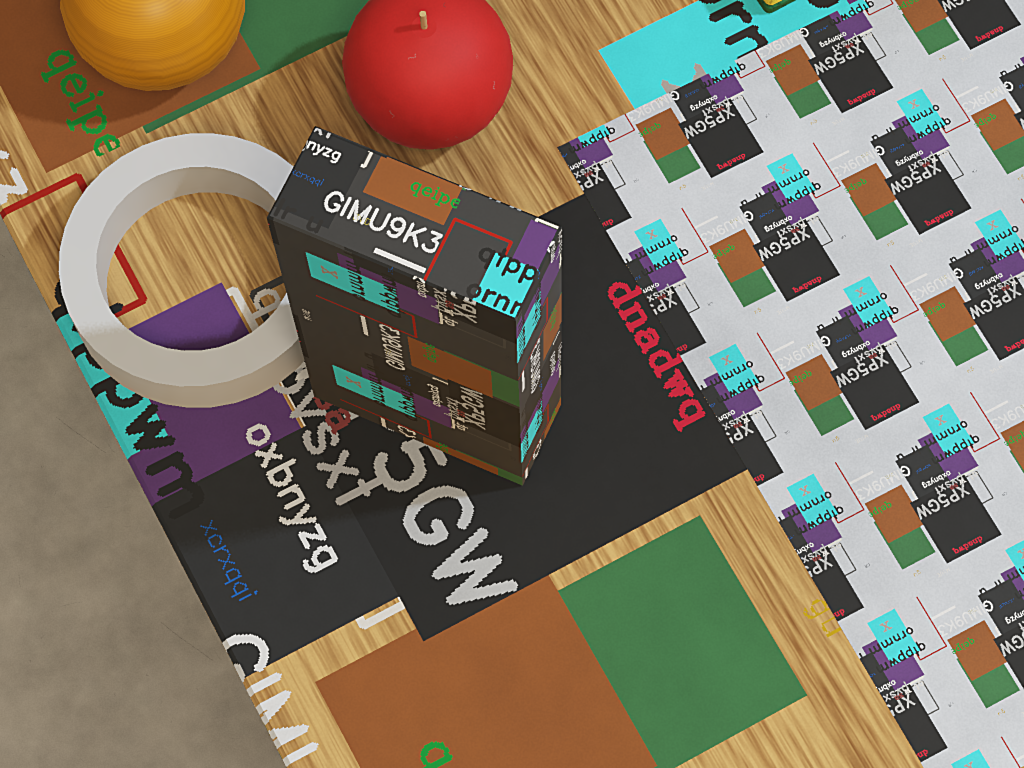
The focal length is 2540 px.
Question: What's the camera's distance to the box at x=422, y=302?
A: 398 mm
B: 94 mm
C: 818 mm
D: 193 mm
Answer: C: 818 mm

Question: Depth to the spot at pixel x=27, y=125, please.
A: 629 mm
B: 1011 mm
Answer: B: 1011 mm

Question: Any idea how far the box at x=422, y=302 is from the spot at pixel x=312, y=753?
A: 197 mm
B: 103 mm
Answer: A: 197 mm

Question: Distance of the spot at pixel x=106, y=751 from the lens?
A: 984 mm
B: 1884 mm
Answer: B: 1884 mm

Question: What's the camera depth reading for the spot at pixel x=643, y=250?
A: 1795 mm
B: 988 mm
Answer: B: 988 mm

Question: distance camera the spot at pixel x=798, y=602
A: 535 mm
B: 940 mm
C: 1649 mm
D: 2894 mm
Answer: B: 940 mm

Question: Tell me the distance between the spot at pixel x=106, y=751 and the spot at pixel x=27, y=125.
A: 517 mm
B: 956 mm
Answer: B: 956 mm

